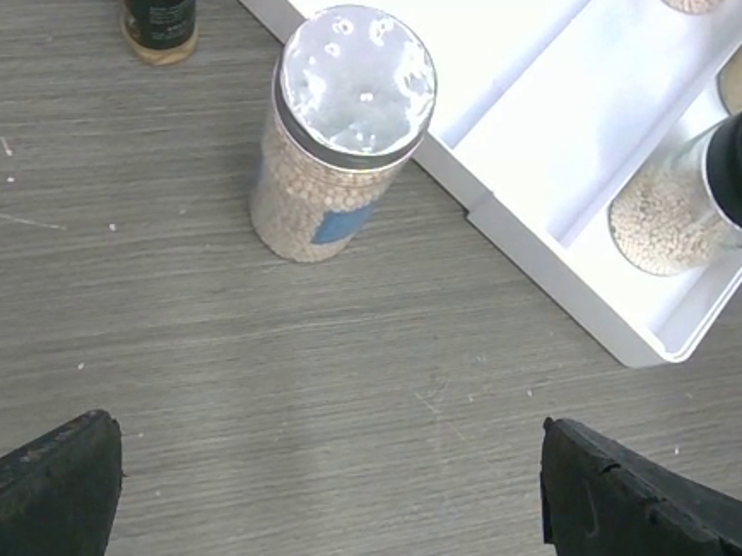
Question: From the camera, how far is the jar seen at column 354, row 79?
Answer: About 0.255 m from the camera.

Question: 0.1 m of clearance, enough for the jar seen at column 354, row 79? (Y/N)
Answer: Y.

